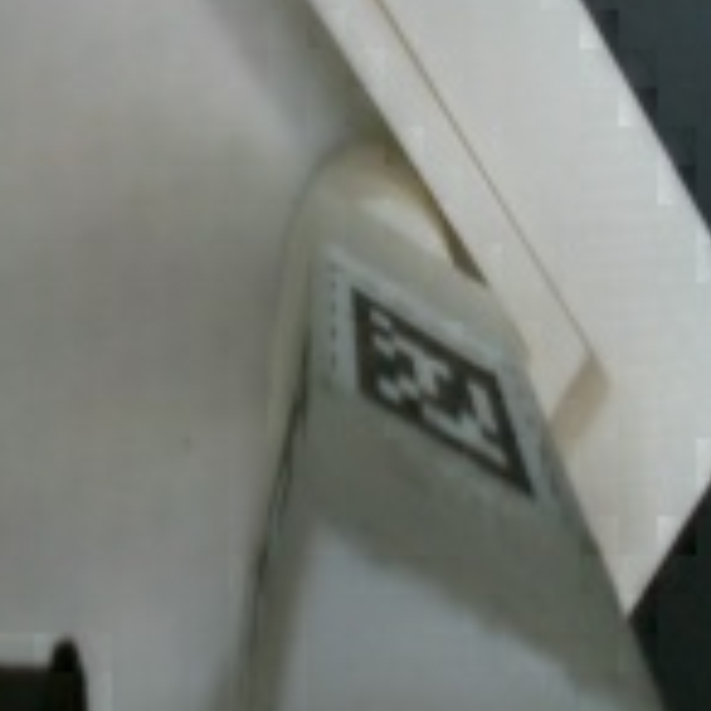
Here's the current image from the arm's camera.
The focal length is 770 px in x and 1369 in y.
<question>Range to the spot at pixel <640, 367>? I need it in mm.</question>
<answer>125 millimeters</answer>
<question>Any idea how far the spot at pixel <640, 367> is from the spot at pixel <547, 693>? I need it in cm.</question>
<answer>7.2 centimeters</answer>
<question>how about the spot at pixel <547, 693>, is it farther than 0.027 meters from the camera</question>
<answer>yes</answer>
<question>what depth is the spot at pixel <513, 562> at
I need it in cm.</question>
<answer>6.9 centimeters</answer>
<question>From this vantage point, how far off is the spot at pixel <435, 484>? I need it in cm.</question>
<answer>7.2 centimeters</answer>
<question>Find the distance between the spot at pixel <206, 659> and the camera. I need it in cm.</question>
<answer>16.5 centimeters</answer>
